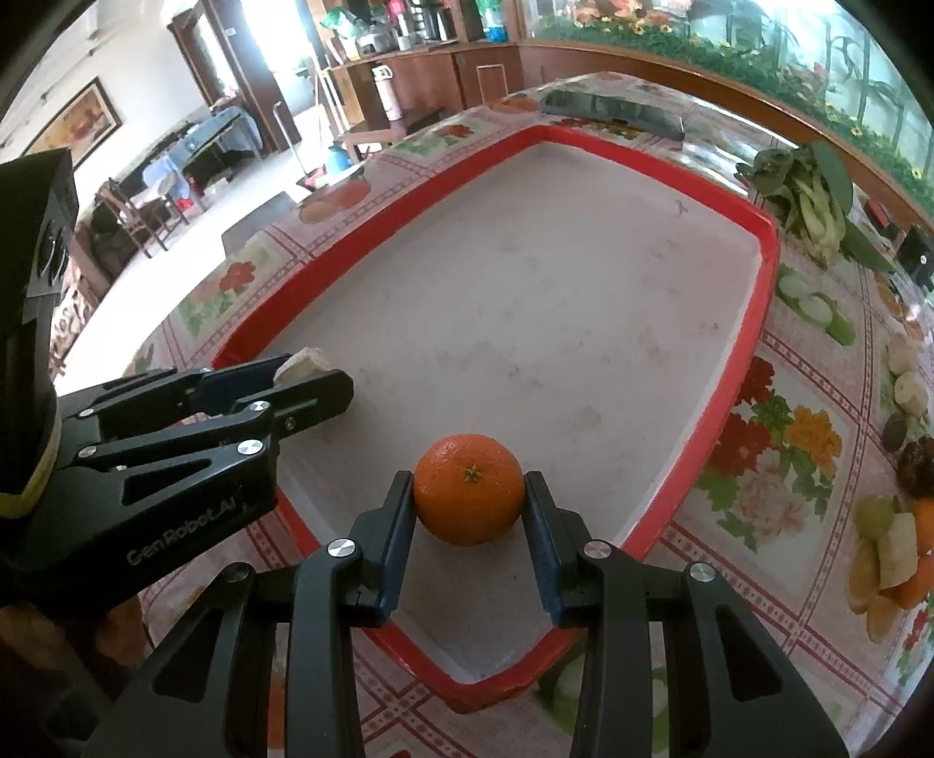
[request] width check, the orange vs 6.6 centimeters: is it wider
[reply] no
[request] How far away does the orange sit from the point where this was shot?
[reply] approx. 9.8 centimeters
